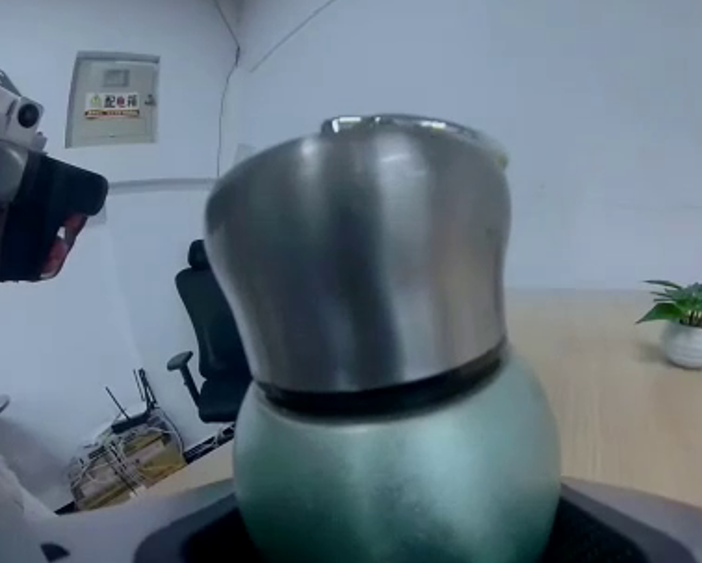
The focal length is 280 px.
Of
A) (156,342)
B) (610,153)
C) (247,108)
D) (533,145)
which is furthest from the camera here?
(247,108)

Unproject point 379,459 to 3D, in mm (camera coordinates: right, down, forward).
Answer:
(6, 41, 56)

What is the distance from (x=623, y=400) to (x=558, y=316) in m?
0.291

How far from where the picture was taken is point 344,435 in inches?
2.35

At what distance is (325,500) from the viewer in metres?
0.055

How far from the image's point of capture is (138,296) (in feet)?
4.519

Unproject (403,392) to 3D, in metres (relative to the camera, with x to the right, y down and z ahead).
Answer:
(0.013, 0.027, 0.064)

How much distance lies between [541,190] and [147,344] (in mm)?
1874

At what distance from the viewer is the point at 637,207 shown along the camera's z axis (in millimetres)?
536

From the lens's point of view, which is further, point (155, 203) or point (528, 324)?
point (155, 203)

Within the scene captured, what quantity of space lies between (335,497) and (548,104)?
3.373 feet

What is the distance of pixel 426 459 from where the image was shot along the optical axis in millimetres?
55

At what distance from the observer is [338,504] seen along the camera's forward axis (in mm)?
54

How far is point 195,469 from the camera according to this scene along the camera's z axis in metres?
0.164

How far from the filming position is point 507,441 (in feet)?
0.189

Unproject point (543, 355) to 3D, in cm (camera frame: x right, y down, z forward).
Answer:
(20.7, 7.3, 25.2)

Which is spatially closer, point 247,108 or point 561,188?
point 561,188

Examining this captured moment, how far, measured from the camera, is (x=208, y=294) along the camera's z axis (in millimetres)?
1506

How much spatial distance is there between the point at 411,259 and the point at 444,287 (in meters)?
0.011

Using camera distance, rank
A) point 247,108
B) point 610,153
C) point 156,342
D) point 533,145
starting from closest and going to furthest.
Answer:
point 610,153
point 533,145
point 156,342
point 247,108

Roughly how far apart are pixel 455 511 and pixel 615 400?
203 millimetres

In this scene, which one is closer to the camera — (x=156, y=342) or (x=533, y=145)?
(x=533, y=145)

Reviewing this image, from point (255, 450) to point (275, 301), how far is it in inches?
1.66
